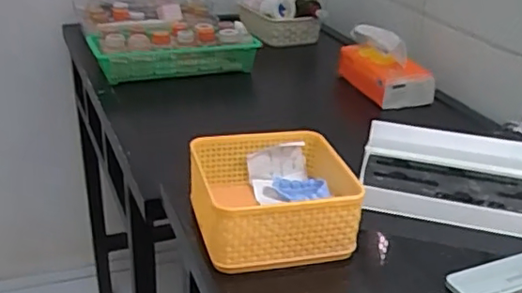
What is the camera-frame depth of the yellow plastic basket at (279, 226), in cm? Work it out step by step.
Opposite edges: (188, 197), (364, 197)
True size parallel to the image plane ≈ 16.1 cm
Size in the image = 364 - 188 = 176 px
Focal length ≈ 590 px
Depth = focal length × true size / size in the image = 590 × 16.1 / 176 = 54.0 cm
